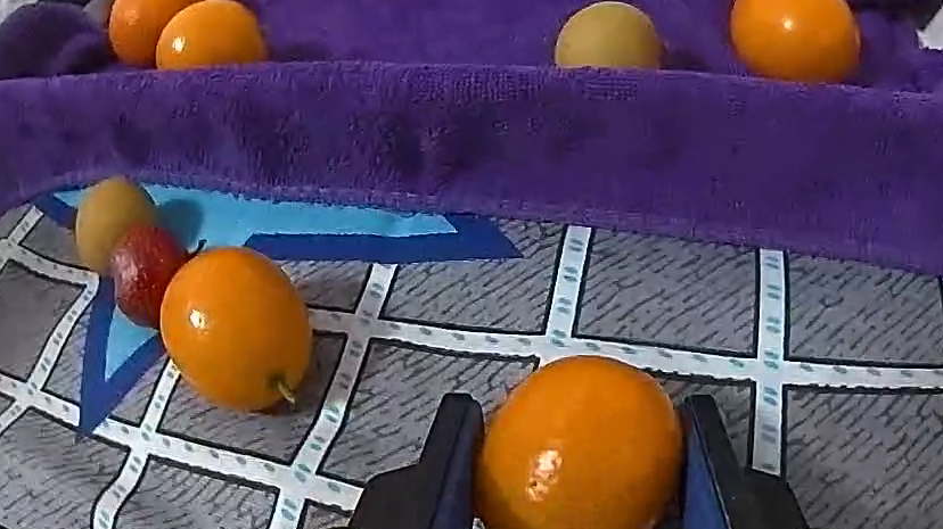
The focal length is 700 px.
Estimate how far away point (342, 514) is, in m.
0.114
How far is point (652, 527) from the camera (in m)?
0.103
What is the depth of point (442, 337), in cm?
14.1
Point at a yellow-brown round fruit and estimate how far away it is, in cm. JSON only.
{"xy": [117, 205], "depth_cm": 15.0}
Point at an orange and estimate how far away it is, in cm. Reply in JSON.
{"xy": [579, 461], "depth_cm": 9.8}
